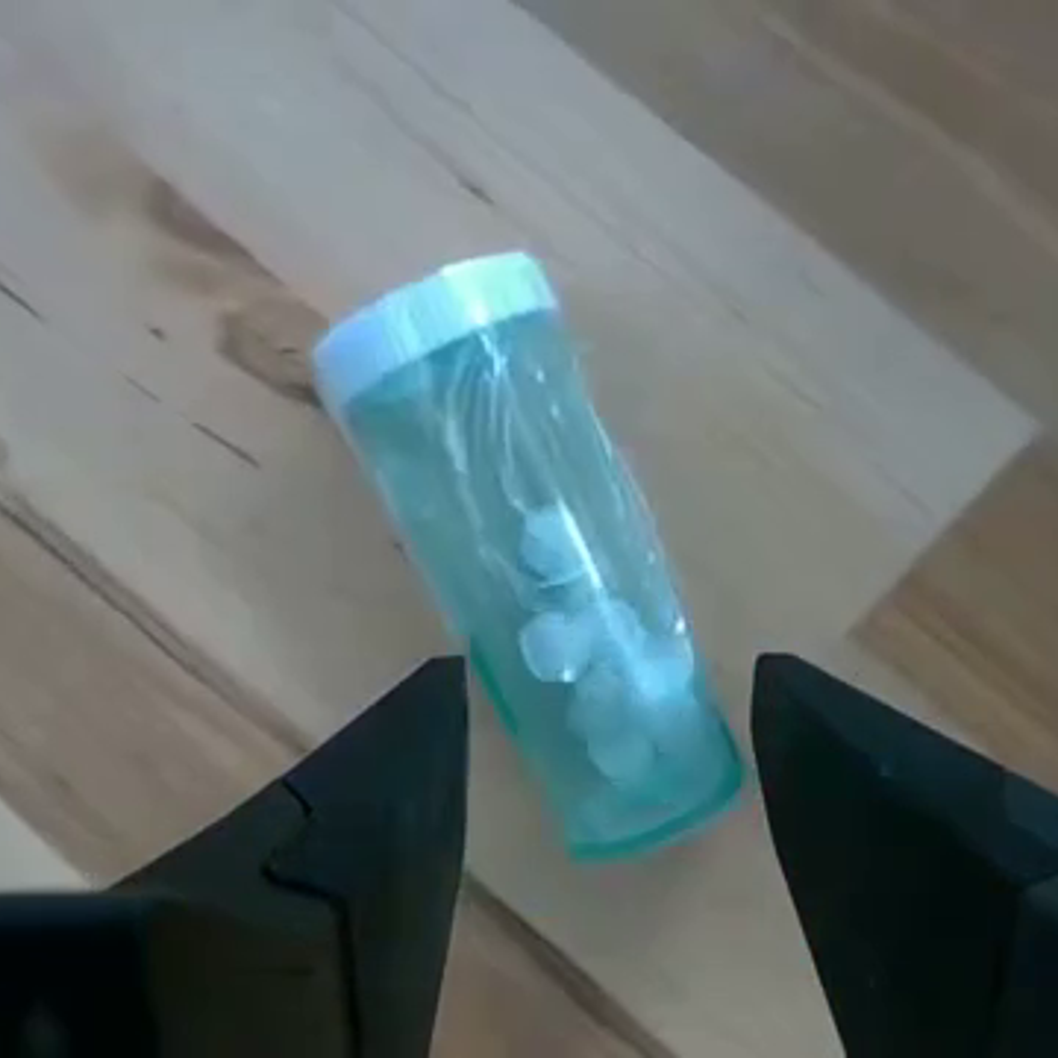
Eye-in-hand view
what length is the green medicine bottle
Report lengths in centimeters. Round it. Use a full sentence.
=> The physical length of the green medicine bottle comes to roughly 7 cm.
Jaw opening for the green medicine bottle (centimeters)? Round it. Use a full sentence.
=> A grasp on the green medicine bottle requires a jaw opening of about 3 cm.
